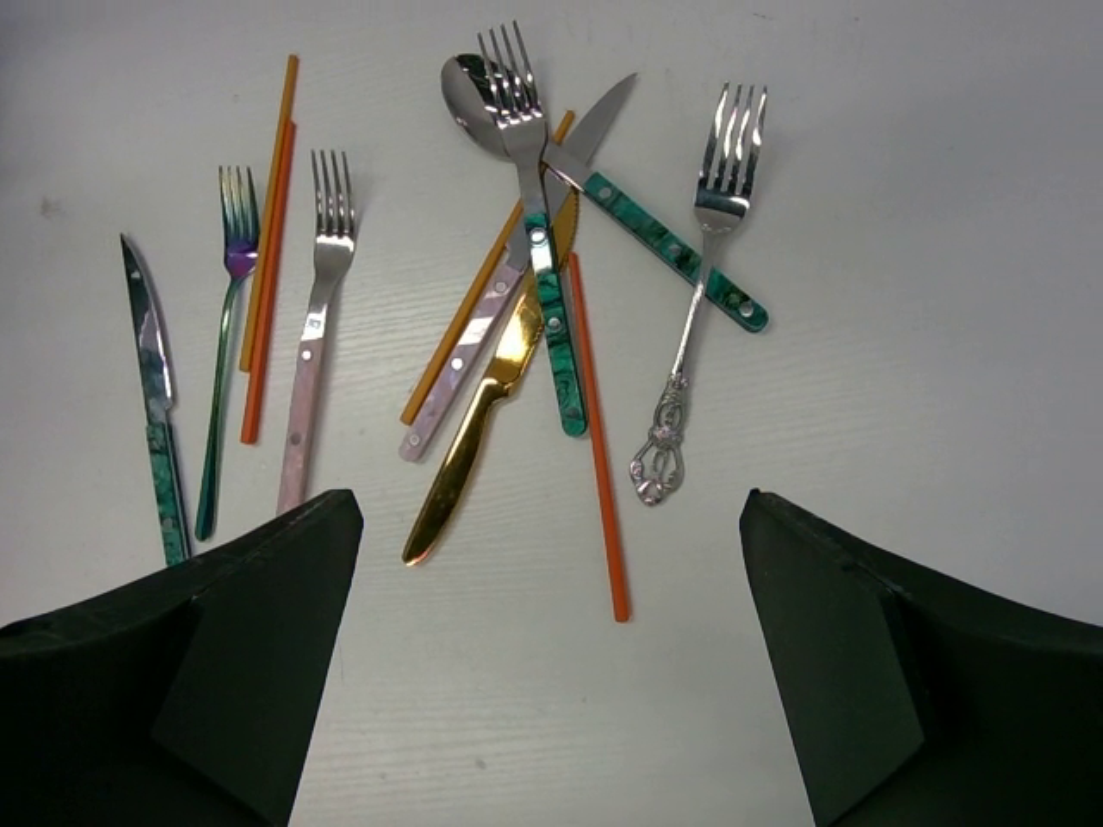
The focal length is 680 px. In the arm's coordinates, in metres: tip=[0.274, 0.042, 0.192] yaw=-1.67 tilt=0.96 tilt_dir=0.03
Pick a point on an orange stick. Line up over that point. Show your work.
Orange stick: pixel (617, 584)
Where the gripper would land: (623, 487)
Offset right in the picture ≈ -0.003 m
Offset up in the picture ≈ -0.048 m
Picture right, in the arm's axes = (cos(yaw), sin(yaw)) = (cos(-1.67), sin(-1.67)) = (-0.099, -0.995)
Picture up, in the arm's axes = (-sin(yaw), cos(yaw)) = (0.995, -0.099)
Move = offset right × picture right + offset up × picture up = -0.003 × (-0.099, -0.995) + (-0.048) × (0.995, -0.099) = (-0.047, 0.008) m
Target = tip + move = (0.274, 0.042) + (-0.047, 0.008) = (0.227, 0.050) m
Distance to move = √((-0.047)² + 0.008²) = 0.048 m
Lined up already (within 0.02 m)? 0.048 ≥ 0.02, so no
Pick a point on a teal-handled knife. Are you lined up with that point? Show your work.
Teal-handled knife: pixel (155, 371)
Where the gripper would land: (623, 487)
Offset right in the picture ≈ -0.270 m
Offset up in the picture ≈ 0.067 m
Picture right, in the arm's axes = (cos(yaw), sin(yaw)) = (cos(-1.67), sin(-1.67)) = (-0.099, -0.995)
Picture up, in the arm's axes = (-sin(yaw), cos(yaw)) = (0.995, -0.099)
Move = offset right × picture right + offset up × picture up = -0.270 × (-0.099, -0.995) + 0.067 × (0.995, -0.099) = (0.093, 0.262) m
Target = tip + move = (0.274, 0.042) + (0.093, 0.262) = (0.367, 0.304) m
Distance to move = √(0.093² + 0.262²) = 0.278 m
Lined up (within 0.02 m)? 0.278 ≥ 0.02, so no
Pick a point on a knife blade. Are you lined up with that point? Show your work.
Knife blade: pixel (519, 340)
Where the gripper would land: (623, 487)
Offset right in the picture ≈ -0.052 m
Offset up in the picture ≈ 0.075 m
Picture right, in the arm's axes = (cos(yaw), sin(yaw)) = (cos(-1.67), sin(-1.67)) = (-0.099, -0.995)
Picture up, in the arm's axes = (-sin(yaw), cos(yaw)) = (0.995, -0.099)
Move = offset right × picture right + offset up × picture up = -0.052 × (-0.099, -0.995) + 0.075 × (0.995, -0.099) = (0.080, 0.044) m
Target = tip + move = (0.274, 0.042) + (0.080, 0.044) = (0.354, 0.086) m
Distance to move = √(0.080² + 0.044²) = 0.091 m
Lined up (within 0.02 m)? 0.091 ≥ 0.02, so no
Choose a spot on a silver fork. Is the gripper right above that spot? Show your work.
Silver fork: pixel (726, 180)
Where the gripper would land: (623, 487)
Offset right in the picture ≈ 0.054 m
Offset up in the picture ≈ 0.149 m
Picture right, in the arm's axes = (cos(yaw), sin(yaw)) = (cos(-1.67), sin(-1.67)) = (-0.099, -0.995)
Picture up, in the arm's axes = (-sin(yaw), cos(yaw)) = (0.995, -0.099)
Move = offset right × picture right + offset up × picture up = 0.054 × (-0.099, -0.995) + 0.149 × (0.995, -0.099) = (0.143, -0.068) m
Target = tip + move = (0.274, 0.042) + (0.143, -0.068) = (0.417, -0.026) m
Distance to move = √(0.143² + (-0.068)²) = 0.158 m
Lined up (within 0.02 m)? 0.158 ≥ 0.02, so no
